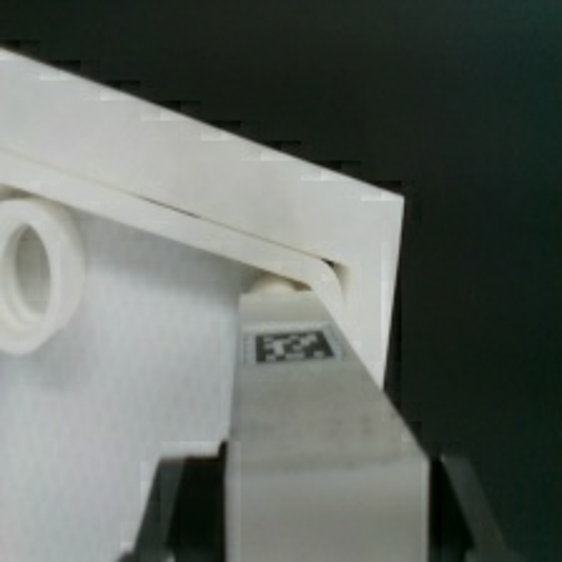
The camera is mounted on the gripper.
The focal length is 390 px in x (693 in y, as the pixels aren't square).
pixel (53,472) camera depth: 0.182 meters
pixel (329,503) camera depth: 0.065 meters
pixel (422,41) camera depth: 0.189 meters
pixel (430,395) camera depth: 0.201 meters
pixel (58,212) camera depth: 0.159 meters
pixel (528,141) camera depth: 0.198 meters
